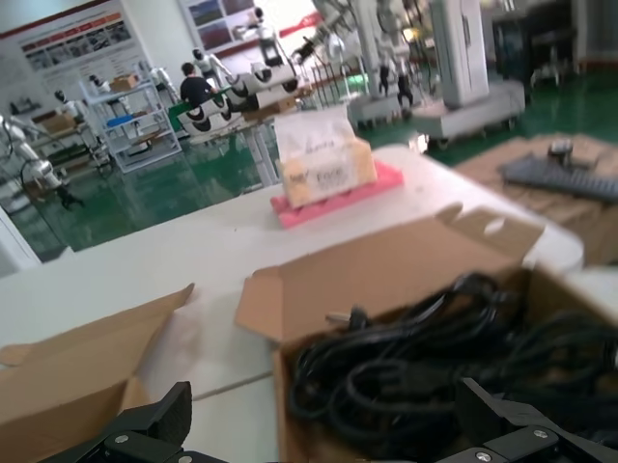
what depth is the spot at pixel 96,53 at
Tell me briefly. The depth is 4.86 m.
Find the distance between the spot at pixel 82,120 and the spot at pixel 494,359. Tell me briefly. Just about 5.92 m.
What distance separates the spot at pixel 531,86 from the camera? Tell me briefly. 3.00 m from the camera.
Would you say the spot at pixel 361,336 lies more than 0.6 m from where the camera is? no
